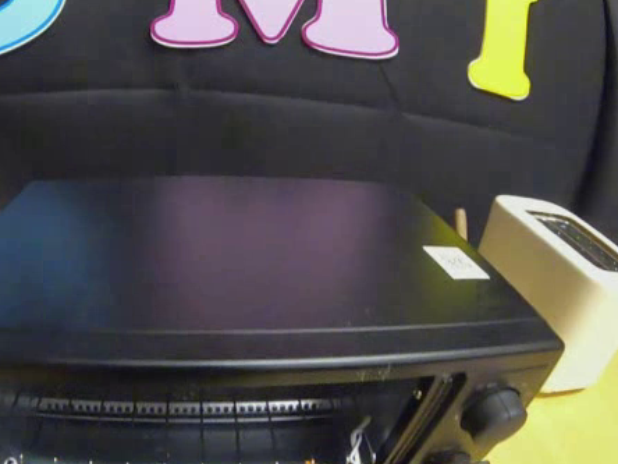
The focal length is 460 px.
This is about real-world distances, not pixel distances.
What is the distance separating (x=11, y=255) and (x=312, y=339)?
0.17 metres

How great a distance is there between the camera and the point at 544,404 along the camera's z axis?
421 millimetres

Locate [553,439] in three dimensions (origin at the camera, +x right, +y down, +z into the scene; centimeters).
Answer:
(26.7, 21.9, 37.1)

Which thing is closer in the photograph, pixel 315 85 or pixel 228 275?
pixel 228 275

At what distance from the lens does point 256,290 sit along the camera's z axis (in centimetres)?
21.6

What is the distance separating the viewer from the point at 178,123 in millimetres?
614

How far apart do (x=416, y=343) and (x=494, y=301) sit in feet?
0.23

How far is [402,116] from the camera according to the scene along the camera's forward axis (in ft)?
2.39

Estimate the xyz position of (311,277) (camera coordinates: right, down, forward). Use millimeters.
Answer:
(1, 27, 235)

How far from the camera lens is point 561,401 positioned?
0.42 meters

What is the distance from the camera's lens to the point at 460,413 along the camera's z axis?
220 millimetres

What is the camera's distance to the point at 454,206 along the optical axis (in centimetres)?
84.5

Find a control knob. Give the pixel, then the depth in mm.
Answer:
(496, 414), 209 mm

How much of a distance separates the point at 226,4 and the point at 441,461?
2.104ft

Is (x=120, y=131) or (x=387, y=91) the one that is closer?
(x=120, y=131)

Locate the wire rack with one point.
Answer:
[177, 410]

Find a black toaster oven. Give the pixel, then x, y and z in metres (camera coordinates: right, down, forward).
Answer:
[217, 273], at (-0.046, 0.024, 0.225)

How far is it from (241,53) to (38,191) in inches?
16.24

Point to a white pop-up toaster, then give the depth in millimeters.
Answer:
(565, 286), 413 millimeters

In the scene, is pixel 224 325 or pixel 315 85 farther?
pixel 315 85

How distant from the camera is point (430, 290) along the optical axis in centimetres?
24.0
